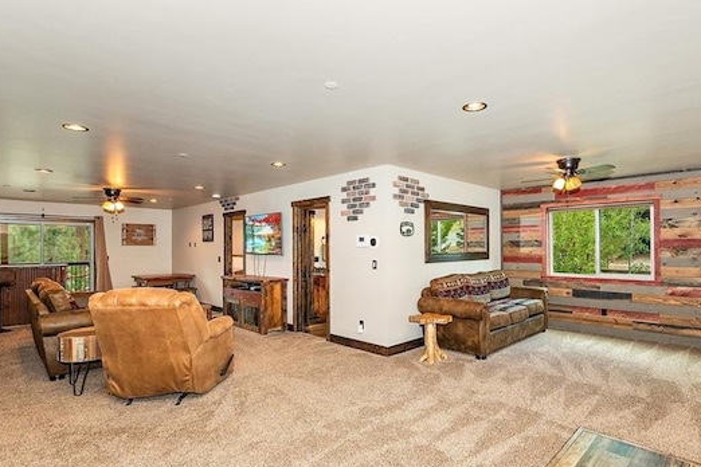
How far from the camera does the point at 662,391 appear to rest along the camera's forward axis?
11.0 ft

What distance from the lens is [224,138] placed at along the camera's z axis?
3817 mm

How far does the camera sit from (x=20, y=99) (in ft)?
9.48

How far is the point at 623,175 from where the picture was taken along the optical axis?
528 cm

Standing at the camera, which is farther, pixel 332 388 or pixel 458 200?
pixel 458 200

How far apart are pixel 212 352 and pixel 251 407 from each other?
0.66 metres

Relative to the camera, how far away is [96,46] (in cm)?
212

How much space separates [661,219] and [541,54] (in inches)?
175

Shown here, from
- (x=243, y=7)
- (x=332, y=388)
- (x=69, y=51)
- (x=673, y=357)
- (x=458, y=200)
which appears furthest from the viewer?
(x=458, y=200)

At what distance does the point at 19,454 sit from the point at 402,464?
2.43m

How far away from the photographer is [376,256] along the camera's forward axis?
4974 mm

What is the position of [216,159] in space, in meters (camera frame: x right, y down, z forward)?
(-1.48, -0.84, 4.62)

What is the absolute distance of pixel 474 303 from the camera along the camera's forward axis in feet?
14.8

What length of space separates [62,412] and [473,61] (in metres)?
3.97

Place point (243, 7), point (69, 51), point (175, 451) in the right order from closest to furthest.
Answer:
point (243, 7) → point (69, 51) → point (175, 451)

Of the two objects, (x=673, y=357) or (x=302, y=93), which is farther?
(x=673, y=357)

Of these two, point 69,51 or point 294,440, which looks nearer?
point 69,51

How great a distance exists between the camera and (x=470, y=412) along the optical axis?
3054mm

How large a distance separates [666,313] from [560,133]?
3.48 m

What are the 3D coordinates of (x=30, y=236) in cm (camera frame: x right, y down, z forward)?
(-636, 7, 845)

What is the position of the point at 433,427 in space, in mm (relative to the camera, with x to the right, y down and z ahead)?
(607, 1410, 2828)

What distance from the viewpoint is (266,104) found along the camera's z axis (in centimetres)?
288

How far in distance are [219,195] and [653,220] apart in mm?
6974
